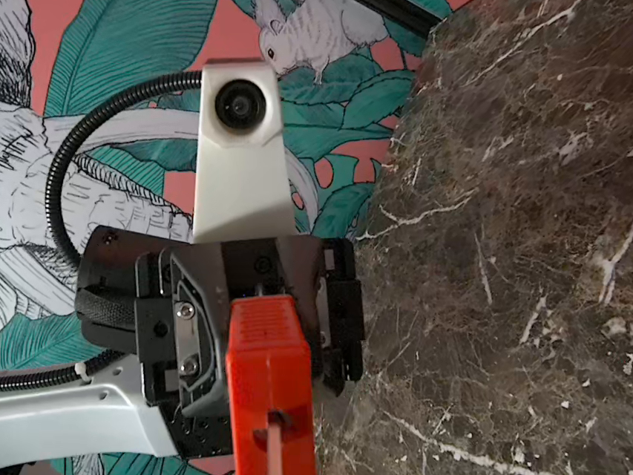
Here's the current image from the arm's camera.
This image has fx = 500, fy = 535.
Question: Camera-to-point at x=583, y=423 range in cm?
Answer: around 34 centimetres

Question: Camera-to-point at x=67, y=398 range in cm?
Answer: around 33 centimetres

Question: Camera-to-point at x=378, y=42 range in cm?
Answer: around 87 centimetres

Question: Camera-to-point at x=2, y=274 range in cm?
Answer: around 71 centimetres

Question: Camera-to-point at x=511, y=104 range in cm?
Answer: around 55 centimetres

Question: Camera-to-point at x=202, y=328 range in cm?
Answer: around 18 centimetres

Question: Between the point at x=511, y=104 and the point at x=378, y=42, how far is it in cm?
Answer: around 38 centimetres

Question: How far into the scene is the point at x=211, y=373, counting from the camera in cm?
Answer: around 17 centimetres

